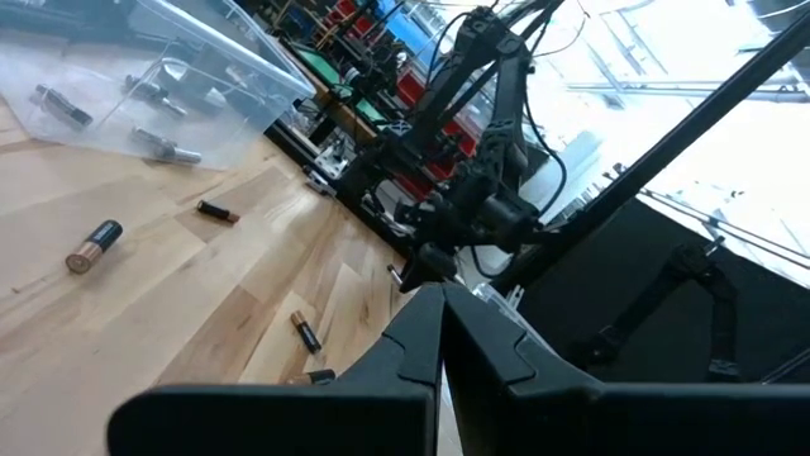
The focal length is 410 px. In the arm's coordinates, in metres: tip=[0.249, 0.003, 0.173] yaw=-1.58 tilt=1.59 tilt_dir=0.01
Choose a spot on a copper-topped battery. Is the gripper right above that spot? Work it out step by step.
Copper-topped battery: pixel (95, 247)
Going straight down, the gripper lands: below the image
Gap right in the image ~ -0.133 m
Gap up in the image ~ 0.156 m
Image right, in the arm's axes = (cos(yaw), sin(yaw)) = (cos(-1.58), sin(-1.58)) = (-0.009, -1.000)
Image up, in the arm's axes = (-sin(yaw), cos(yaw)) = (1.000, -0.009)
Move = gap right * image right + gap up * image up = -0.133 * (-0.009, -1.000) + 0.156 * (1.000, -0.009) = (0.157, 0.132) m
Goal = tip + move = (0.249, 0.003) + (0.157, 0.132) = (0.406, 0.135) m
Distance to move = sqrt(0.157**2 + 0.132**2) = 0.205 m
Lined up (within 0.02 m)? 0.205 >= 0.02, so no
